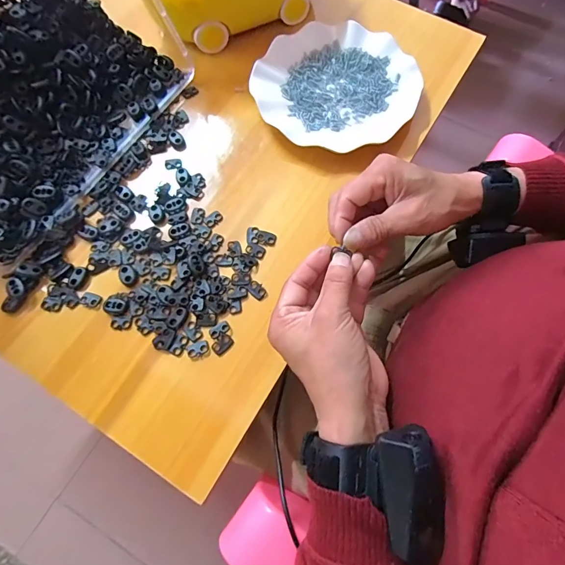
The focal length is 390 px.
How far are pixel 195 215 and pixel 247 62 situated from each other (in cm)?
22.6

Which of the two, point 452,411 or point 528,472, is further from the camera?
point 452,411

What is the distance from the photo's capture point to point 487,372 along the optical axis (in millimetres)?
244

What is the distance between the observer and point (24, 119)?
1.355 feet

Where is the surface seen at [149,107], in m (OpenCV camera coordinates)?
(-0.144, -0.196, 0.433)

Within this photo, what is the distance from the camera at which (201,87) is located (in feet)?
1.508

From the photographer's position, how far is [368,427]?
10.50 inches

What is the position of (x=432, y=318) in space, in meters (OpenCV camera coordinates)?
(0.124, 0.029, 0.305)

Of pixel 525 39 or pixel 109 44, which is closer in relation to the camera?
pixel 109 44

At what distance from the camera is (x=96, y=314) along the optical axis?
0.382m

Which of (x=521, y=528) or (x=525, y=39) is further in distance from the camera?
(x=525, y=39)

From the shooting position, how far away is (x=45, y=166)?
0.413 metres

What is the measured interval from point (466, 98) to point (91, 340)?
47.00 inches

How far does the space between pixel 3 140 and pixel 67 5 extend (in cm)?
15.8

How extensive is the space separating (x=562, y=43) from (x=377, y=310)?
134.0 centimetres

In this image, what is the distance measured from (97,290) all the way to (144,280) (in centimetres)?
4.2

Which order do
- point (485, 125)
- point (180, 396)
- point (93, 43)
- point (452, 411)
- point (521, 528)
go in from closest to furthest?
point (521, 528) < point (452, 411) < point (180, 396) < point (93, 43) < point (485, 125)

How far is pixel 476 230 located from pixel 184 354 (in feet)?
0.935

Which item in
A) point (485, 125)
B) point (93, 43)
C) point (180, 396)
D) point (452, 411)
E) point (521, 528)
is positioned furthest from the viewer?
point (485, 125)

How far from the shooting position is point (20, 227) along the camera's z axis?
0.395m

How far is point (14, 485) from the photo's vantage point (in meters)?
0.846

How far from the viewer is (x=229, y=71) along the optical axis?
0.466 m

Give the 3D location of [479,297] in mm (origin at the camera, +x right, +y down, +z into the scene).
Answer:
(152, 11, 280)
